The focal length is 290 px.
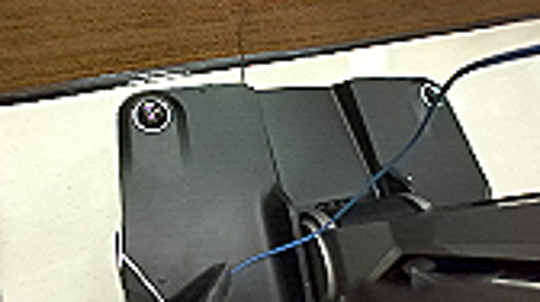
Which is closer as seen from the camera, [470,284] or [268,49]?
[470,284]

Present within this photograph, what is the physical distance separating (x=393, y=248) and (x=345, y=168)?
250 millimetres

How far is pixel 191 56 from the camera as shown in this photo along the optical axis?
771 millimetres

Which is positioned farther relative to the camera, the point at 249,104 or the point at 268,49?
the point at 268,49

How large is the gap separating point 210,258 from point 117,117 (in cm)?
24.8

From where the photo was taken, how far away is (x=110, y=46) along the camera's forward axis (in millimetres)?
735

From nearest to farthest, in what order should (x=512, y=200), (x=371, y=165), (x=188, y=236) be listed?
(x=512, y=200), (x=188, y=236), (x=371, y=165)

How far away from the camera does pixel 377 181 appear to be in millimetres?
520

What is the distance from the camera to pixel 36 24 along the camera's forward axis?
2.264 feet

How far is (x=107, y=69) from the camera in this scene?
0.730 meters

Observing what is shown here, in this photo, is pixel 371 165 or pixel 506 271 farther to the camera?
pixel 371 165

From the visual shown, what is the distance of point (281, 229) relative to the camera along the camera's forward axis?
0.415m

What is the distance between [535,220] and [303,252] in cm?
23.4

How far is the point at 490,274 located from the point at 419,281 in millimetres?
60

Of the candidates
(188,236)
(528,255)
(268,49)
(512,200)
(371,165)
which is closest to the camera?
(528,255)

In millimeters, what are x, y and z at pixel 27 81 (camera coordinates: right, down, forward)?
(-556, -159, 667)

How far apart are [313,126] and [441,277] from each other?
354mm

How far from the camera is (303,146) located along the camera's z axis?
1.710 feet

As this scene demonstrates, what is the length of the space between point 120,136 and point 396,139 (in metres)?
0.474

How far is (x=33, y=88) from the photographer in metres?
0.666

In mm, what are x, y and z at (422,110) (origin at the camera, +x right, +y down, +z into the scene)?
(313, -83, 597)

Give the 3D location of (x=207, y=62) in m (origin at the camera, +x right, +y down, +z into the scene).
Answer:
(-0.175, -0.248, 0.815)

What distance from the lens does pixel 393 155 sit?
0.533 m
